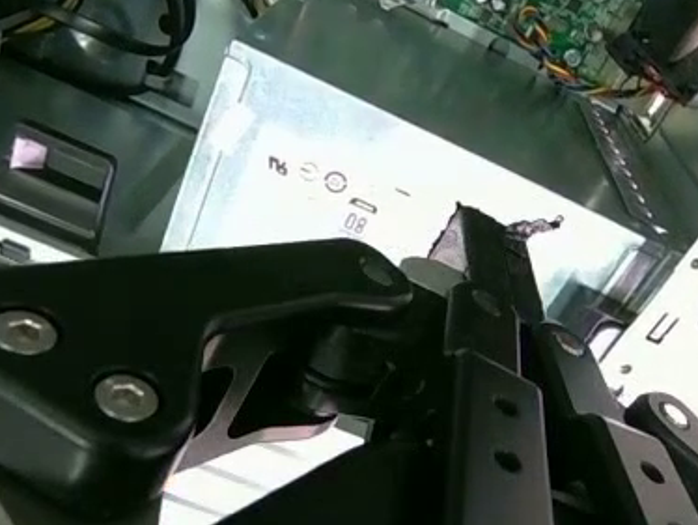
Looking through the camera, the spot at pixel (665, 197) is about 25.2 cm away.
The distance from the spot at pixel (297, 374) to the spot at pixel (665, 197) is 19.0 cm.
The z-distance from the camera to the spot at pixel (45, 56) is 36.1 cm.
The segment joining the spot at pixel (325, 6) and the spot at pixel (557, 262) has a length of 12.7 cm.
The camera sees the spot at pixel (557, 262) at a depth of 22.1 cm.
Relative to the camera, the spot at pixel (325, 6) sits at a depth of 27.2 cm.
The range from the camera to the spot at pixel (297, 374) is 10.9 cm.
